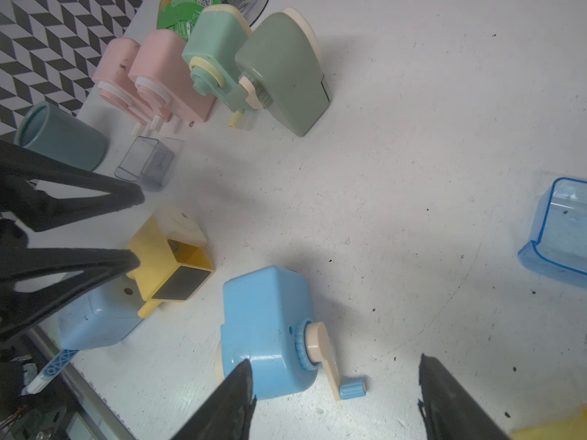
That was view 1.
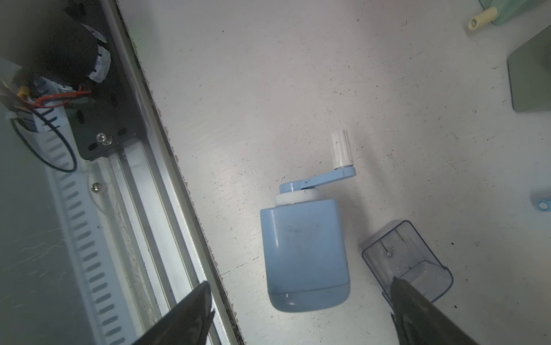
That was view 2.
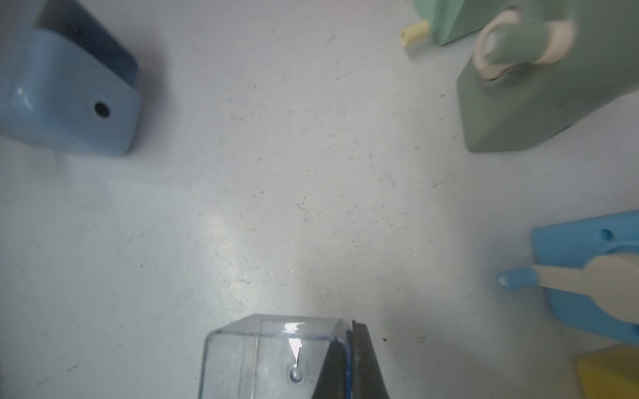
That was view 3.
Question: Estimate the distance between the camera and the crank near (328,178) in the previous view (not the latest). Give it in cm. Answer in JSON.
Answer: {"result_cm": 13.4}

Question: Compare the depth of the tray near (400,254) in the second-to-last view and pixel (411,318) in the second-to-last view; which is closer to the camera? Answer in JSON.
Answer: {"result": "pixel (411,318) in the second-to-last view"}

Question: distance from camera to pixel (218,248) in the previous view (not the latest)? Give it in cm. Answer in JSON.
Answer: {"result_cm": 20.1}

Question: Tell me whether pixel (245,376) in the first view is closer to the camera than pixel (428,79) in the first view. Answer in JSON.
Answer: {"result": true}

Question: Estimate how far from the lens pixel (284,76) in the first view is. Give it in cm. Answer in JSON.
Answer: {"result_cm": 23.1}

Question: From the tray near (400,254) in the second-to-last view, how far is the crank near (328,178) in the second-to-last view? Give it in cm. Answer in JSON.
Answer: {"result_cm": 12.3}

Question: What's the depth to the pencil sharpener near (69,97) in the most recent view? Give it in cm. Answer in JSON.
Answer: {"result_cm": 12.3}

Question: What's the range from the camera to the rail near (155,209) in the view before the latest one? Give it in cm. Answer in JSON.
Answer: {"result_cm": 20.6}

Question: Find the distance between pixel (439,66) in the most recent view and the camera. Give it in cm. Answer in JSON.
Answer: {"result_cm": 18.7}

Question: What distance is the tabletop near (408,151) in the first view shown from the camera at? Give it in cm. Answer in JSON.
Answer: {"result_cm": 22.6}

